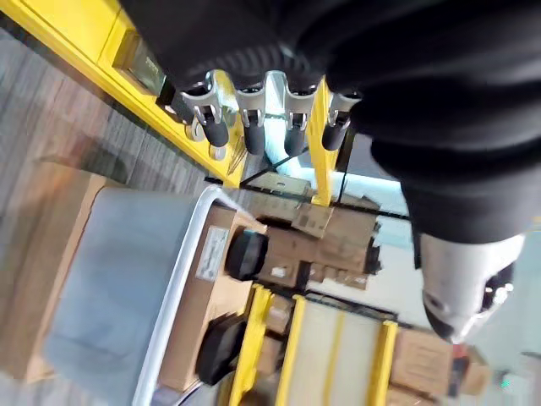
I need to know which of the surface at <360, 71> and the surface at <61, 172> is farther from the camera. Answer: surface at <61, 172>
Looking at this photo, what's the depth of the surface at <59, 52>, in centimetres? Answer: 59.8
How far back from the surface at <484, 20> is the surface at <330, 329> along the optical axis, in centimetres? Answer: 249.1
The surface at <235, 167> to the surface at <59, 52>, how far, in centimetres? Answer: 84.8
